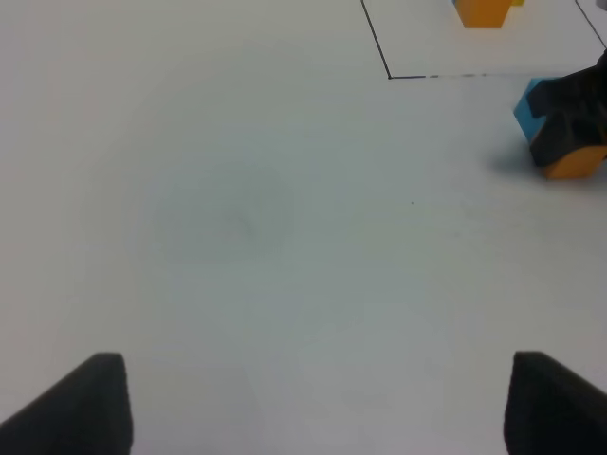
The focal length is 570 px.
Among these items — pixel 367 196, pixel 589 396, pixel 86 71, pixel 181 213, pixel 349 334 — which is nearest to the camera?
pixel 589 396

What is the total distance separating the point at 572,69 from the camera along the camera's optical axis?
1.838ft

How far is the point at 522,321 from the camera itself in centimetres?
39.7

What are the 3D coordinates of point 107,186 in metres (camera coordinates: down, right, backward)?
(-0.033, -0.146, -0.422)

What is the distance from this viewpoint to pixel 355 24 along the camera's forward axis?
0.563 meters

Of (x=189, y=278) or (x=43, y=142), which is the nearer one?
(x=189, y=278)

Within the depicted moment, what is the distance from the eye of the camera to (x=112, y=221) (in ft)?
1.329

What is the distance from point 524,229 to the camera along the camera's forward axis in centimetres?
44.3

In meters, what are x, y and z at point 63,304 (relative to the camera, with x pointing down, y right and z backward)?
(0.047, -0.155, -0.366)

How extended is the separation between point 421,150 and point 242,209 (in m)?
0.161

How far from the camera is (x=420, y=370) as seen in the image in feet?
1.208

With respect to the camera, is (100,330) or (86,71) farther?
(86,71)

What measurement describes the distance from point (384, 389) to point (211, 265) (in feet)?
0.460

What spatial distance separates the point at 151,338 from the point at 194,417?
57mm

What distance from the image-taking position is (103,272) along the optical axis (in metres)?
0.382

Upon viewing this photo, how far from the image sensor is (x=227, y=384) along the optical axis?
349mm

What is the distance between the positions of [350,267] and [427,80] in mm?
219

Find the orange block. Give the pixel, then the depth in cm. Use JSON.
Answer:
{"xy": [578, 166], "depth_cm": 46.6}

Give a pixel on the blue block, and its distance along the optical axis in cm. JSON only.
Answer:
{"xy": [525, 113], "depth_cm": 49.8}
